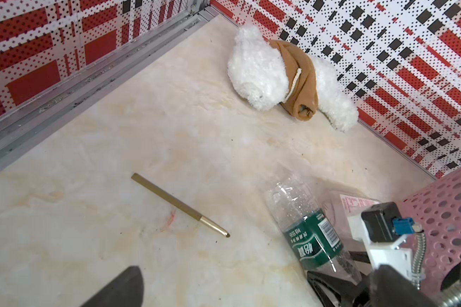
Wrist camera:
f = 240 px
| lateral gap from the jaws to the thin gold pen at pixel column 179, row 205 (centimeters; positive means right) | -10.0 |
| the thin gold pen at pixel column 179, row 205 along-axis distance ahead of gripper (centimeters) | 17.9 |
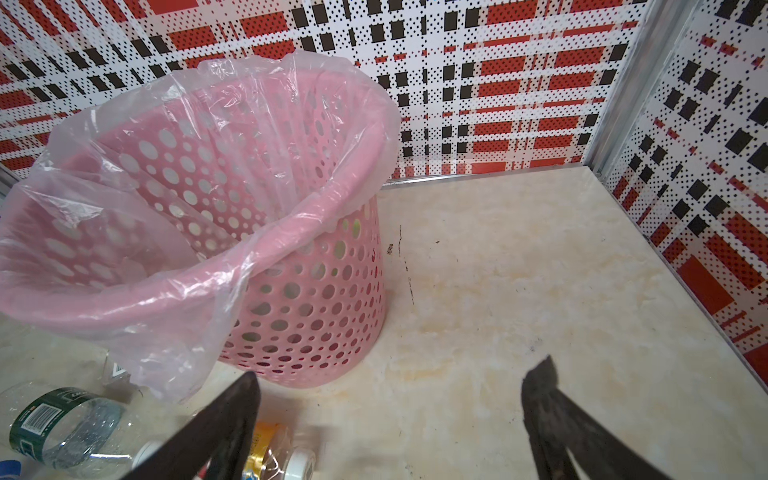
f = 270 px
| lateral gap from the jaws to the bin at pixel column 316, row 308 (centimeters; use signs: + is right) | -5.4 |
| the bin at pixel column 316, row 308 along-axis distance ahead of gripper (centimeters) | 9.8 |
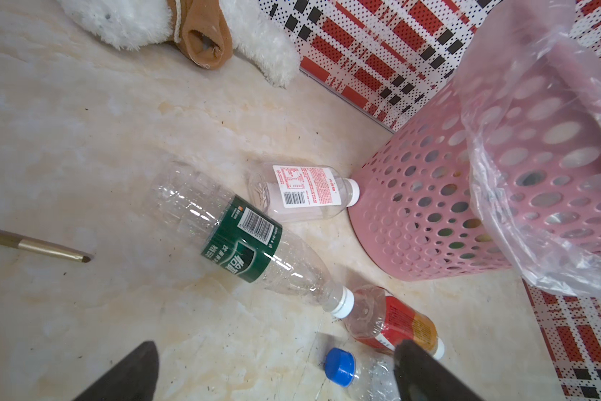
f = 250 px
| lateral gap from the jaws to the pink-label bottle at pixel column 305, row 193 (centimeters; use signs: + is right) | +3.5 |
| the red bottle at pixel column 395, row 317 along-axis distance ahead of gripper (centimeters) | 12.9 |
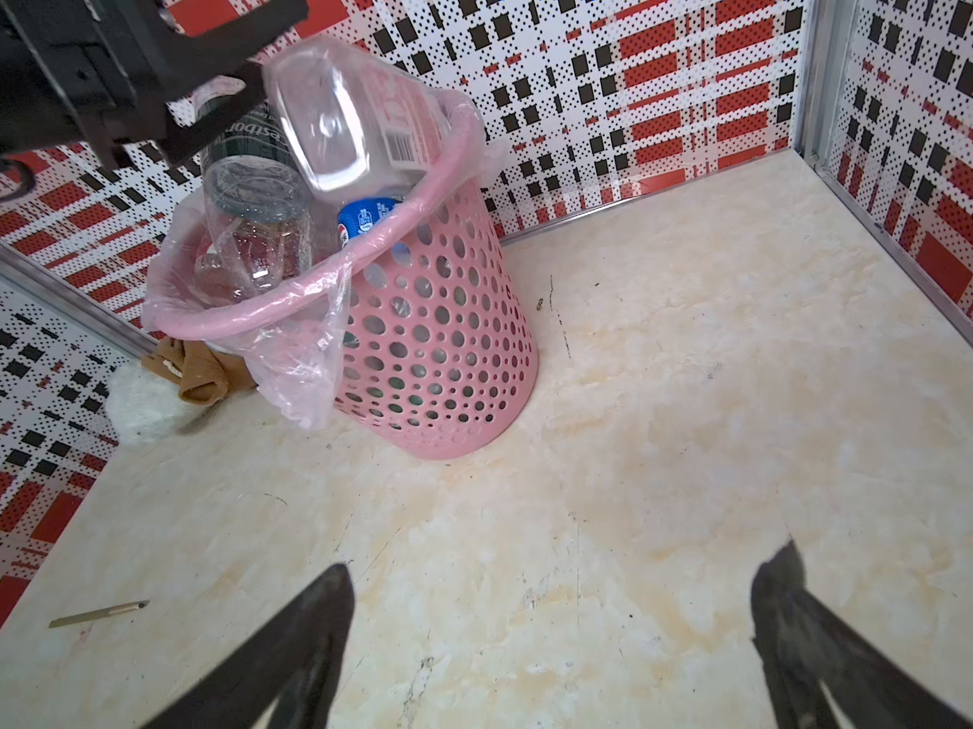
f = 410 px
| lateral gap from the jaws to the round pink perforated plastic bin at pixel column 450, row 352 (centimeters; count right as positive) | -7.8 |
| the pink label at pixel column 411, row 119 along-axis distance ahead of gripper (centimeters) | 23.6 |
